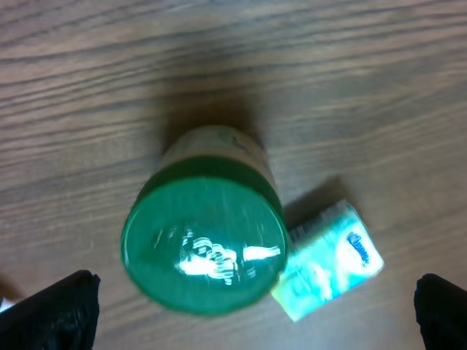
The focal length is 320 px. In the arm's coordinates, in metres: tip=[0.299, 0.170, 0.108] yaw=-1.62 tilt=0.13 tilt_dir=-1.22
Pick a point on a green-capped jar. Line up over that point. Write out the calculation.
Green-capped jar: at (203, 239)
Spot straight below the gripper: (255, 235)
Gap right in the picture ~ -0.020 m
Gap up in the picture ~ 0.000 m
Picture right, in the arm's axes = (cos(yaw), sin(yaw)) = (cos(-1.62), sin(-1.62)) = (-0.049, -0.999)
Picture up, in the arm's axes = (-sin(yaw), cos(yaw)) = (0.999, -0.049)
Move = gap right * picture right + gap up * picture up = -0.020 * (-0.049, -0.999) + 0.000 * (0.999, -0.049) = (0.001, 0.020) m
Target = tip + move = (0.299, 0.170) + (0.001, 0.020) = (0.300, 0.190) m
Length of the move = sqrt(0.001**2 + 0.020**2) = 0.02002 m
Already lined up (within 0.02 m)? 0.02002 >= 0.02, so no
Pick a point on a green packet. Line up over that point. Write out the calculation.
Green packet: at (336, 261)
Spot straight below the gripper: (255, 235)
Gap right in the picture ~ 0.055 m
Gap up in the picture ~ -0.057 m
Picture right, in the arm's axes = (cos(yaw), sin(yaw)) = (cos(-1.62), sin(-1.62)) = (-0.049, -0.999)
Picture up, in the arm's axes = (-sin(yaw), cos(yaw)) = (0.999, -0.049)
Move = gap right * picture right + gap up * picture up = 0.055 * (-0.049, -0.999) + (-0.057) * (0.999, -0.049) = (-0.060, -0.052) m
Target = tip + move = (0.299, 0.170) + (-0.060, -0.052) = (0.239, 0.118) m
Length of the move = sqrt((-0.060)**2 + (-0.052)**2) = 0.079 m
Already lined up (within 0.02 m)? 0.079 >= 0.02, so no
